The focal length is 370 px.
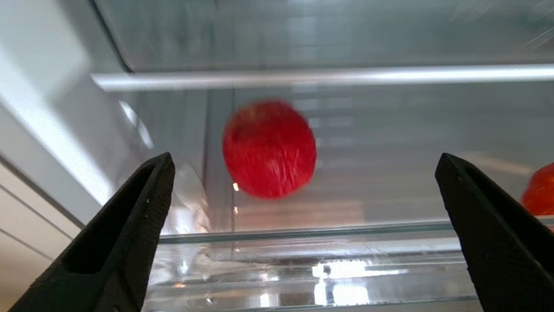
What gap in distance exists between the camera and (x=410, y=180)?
1.138ft

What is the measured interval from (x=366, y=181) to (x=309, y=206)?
58 mm

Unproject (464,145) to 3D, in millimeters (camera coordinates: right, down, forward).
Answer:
(173, -10, 343)

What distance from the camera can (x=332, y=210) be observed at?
0.347 m

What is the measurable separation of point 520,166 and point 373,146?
14.1 centimetres

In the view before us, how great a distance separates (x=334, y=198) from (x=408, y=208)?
0.070 metres

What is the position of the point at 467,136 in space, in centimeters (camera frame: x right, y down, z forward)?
(17.5, -1.8, 34.2)

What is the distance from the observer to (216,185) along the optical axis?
33.3 centimetres

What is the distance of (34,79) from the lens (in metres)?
0.169

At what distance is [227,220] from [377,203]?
0.141 meters

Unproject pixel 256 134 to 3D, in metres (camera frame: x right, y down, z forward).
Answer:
(-0.016, -0.016, 0.284)

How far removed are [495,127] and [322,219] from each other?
179mm

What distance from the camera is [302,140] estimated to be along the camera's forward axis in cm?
29.4

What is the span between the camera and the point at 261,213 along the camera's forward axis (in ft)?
1.129

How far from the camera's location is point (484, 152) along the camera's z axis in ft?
1.126

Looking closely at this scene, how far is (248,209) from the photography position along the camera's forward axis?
1.124 feet

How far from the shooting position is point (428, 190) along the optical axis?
0.347 meters

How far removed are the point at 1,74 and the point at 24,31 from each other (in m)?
0.024
